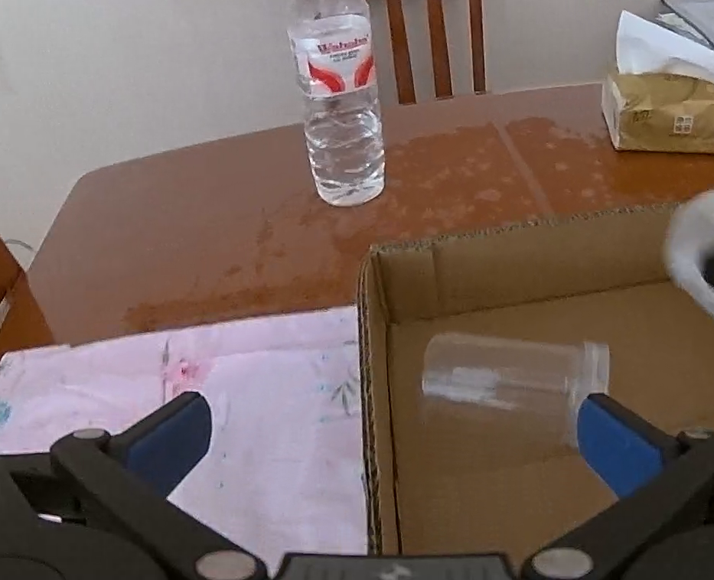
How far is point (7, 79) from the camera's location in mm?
1120

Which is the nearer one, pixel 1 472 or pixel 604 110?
pixel 1 472

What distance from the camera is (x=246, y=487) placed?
0.967ft

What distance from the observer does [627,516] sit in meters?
0.068

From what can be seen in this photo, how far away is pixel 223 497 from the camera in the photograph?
0.956ft

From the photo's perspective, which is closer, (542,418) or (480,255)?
(542,418)

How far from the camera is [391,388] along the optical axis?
0.316 meters

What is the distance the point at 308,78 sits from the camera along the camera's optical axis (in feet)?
1.327

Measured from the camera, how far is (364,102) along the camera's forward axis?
421mm

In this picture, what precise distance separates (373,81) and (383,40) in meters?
0.777

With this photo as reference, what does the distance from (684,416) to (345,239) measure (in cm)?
28.1

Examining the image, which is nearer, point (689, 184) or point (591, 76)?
point (689, 184)

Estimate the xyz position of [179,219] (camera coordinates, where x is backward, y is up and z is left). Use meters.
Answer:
(-0.507, 0.064, 0.165)

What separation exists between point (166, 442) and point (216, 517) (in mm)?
192

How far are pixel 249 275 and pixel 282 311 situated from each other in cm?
5.1

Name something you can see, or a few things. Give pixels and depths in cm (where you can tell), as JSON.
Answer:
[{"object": "pink cloth", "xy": [218, 400]}, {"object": "clear plastic jar", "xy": [516, 373]}, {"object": "tissue pack", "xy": [669, 117], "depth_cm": 43.9}, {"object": "water bottle", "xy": [337, 79]}]

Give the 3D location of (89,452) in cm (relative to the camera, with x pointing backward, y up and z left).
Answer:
(-8.9, -2.8, 4.7)

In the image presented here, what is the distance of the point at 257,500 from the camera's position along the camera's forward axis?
289 millimetres
